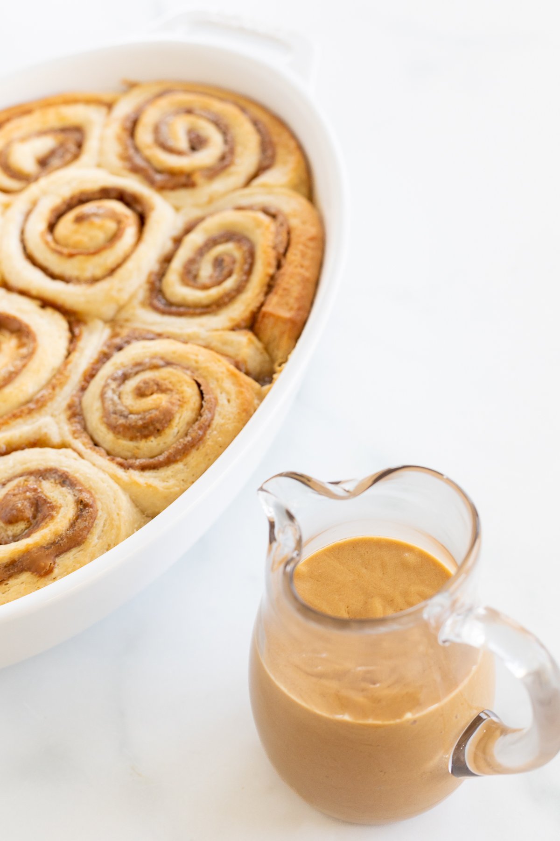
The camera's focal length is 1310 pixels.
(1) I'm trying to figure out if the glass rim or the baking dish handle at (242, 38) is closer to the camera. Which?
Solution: glass rim
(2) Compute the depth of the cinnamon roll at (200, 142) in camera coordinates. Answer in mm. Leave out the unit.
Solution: 548
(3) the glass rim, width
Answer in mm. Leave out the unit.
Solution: 52
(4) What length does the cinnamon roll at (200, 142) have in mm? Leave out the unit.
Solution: 85
